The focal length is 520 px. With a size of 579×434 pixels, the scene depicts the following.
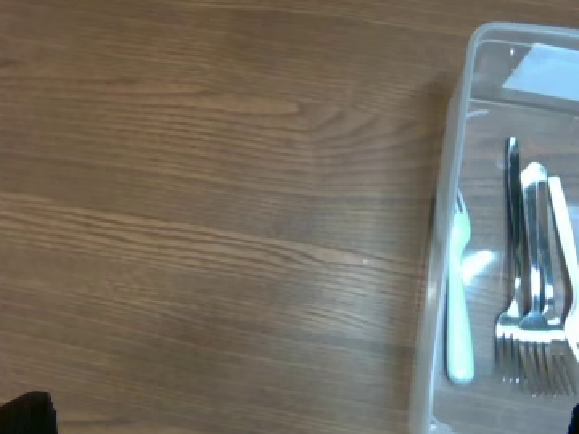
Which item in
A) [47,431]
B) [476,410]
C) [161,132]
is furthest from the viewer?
[161,132]

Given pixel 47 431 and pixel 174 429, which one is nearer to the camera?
pixel 47 431

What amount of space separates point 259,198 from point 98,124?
0.513 ft

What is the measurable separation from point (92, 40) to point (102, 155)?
10.9cm

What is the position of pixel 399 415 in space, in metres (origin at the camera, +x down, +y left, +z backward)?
(0.157, -0.087, -0.405)

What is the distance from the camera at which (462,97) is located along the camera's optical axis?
0.36m

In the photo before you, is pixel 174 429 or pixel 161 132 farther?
pixel 161 132

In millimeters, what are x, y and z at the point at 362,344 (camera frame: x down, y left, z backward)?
(103, -59, -417)

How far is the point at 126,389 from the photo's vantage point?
0.42m

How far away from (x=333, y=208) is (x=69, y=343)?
0.791 feet

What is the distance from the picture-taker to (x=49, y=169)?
0.46 m

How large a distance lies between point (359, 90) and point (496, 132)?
0.411 ft

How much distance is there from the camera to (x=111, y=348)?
0.42m

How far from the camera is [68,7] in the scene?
19.40 inches

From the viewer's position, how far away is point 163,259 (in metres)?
0.44

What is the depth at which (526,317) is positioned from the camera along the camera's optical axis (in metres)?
0.41

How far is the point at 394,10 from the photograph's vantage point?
482 mm

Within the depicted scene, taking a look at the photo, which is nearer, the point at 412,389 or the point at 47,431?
the point at 47,431

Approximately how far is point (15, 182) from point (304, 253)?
0.26 m

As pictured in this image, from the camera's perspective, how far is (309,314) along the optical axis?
1.392 ft

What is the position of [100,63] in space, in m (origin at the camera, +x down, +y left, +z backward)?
(-0.137, 0.168, -0.479)

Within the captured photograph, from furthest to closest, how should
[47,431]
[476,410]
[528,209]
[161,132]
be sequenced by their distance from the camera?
[161,132]
[528,209]
[476,410]
[47,431]

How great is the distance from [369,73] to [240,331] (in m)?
0.25
